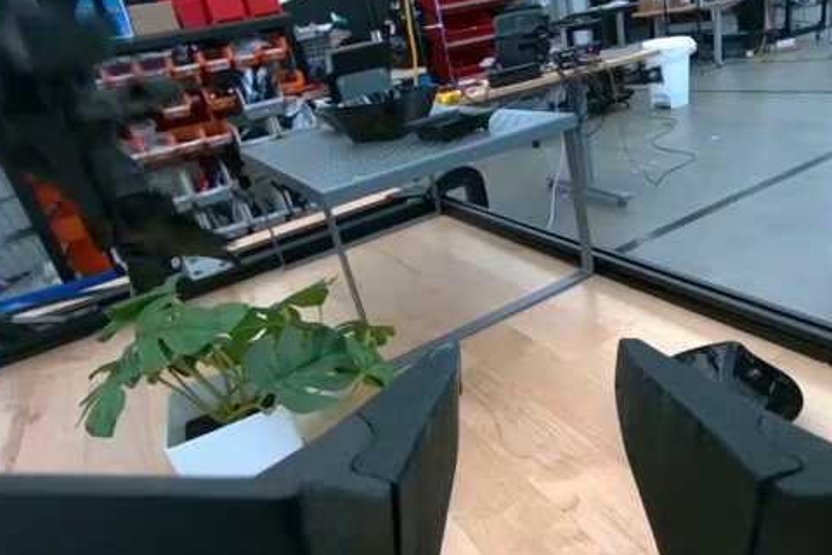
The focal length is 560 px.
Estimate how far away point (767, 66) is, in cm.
523.2
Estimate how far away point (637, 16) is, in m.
5.436
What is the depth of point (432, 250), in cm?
67.4
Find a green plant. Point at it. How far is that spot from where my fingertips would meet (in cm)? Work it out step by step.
Where the fingertips would meet: pixel (532, 362), depth: about 10.9 cm
Green plant: pixel (290, 361), depth: about 29.9 cm
Forward = object depth - fingertip depth = 29.9 - 10.9 = 19.0 cm
Right of the fingertips: about -11.1 cm
Down from the fingertips: about 3.2 cm
Straight-line distance = sqrt(forward^2 + right^2 + down^2) = sqrt(19.0^2 + (-11.1)^2 + 3.2^2) = 22.2 cm
